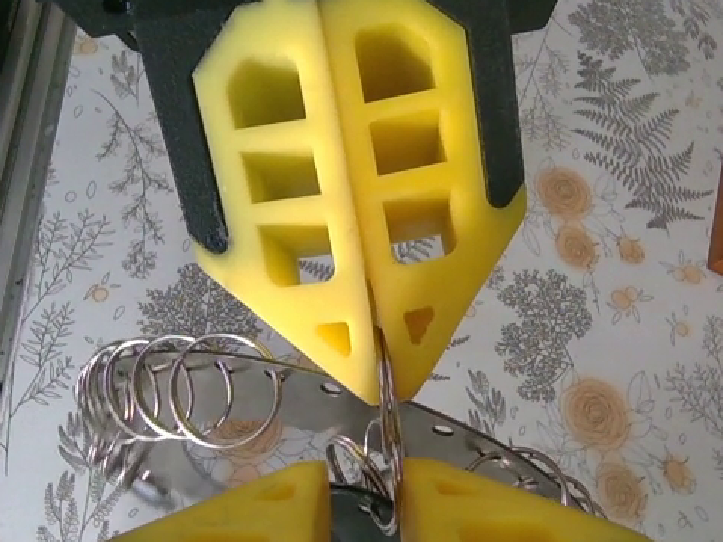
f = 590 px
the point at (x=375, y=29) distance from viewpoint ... 8.5 centimeters
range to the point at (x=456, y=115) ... 8.7 centimeters
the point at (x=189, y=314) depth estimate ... 31.2 centimeters
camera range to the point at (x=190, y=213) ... 9.0 centimeters
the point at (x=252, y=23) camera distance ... 8.3 centimeters
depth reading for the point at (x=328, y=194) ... 8.8 centimeters
